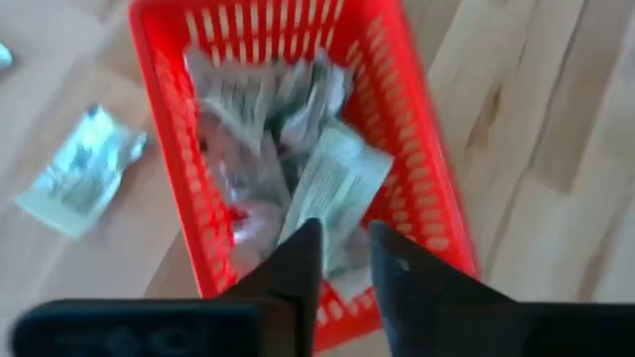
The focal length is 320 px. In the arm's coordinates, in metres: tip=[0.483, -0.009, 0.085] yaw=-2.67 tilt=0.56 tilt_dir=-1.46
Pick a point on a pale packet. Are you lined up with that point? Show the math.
Pale packet: at (336, 188)
Where the gripper would land: (308, 238)
Gap right in the picture ≈ 0.006 m
Gap up in the picture ≈ 0.023 m
Picture right, in the arm's axes = (cos(yaw), sin(yaw)) = (cos(-2.67), sin(-2.67)) = (-0.891, -0.454)
Picture up, in the arm's axes = (-sin(yaw), cos(yaw)) = (0.454, -0.891)
Move = gap right × picture right + gap up × picture up = 0.006 × (-0.891, -0.454) + 0.023 × (0.454, -0.891) = (0.005, -0.023) m
New position = tip + move = (0.483, -0.009) + (0.005, -0.023) = (0.488, -0.032) m
Length of the move = √(0.005² + (-0.023)²) = 0.024 m
Lined up (within 0.02 m)? 0.024 ≥ 0.02, so no
